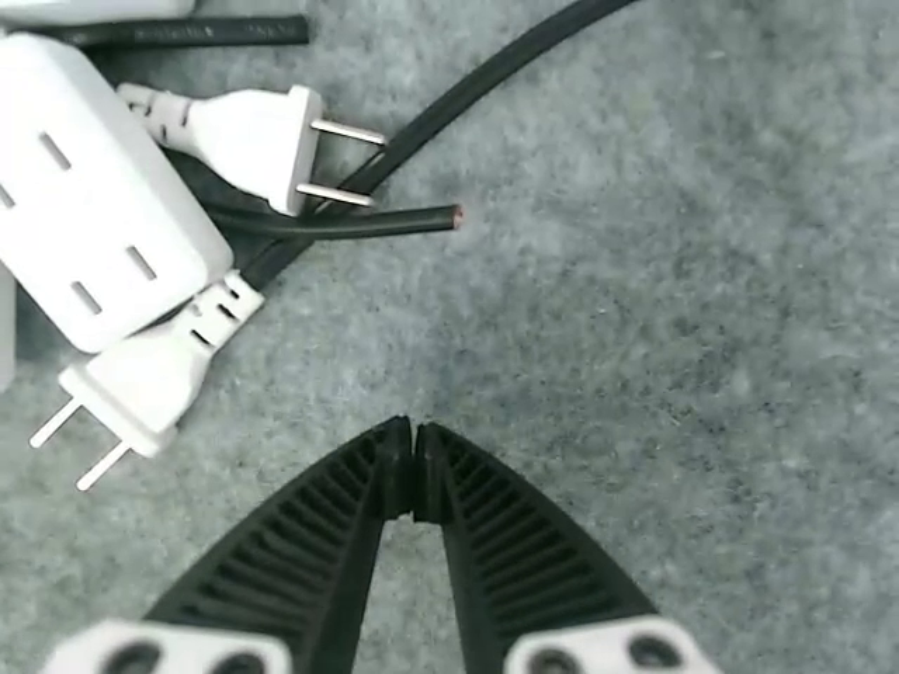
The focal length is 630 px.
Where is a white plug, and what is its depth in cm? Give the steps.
Location: (254, 136)
Opposite edges: (225, 180), (275, 93)
Span in pixels = sqrt((275 - 225)**2 + (180 - 93)**2) = 100 px
Physical span ~ 1.9 cm
Depth = focal length * physical span / span in pixels = 630 * 1.9 / 100 = 12.0 cm
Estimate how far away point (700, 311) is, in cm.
14.1
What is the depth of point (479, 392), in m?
0.140
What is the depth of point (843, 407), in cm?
14.4
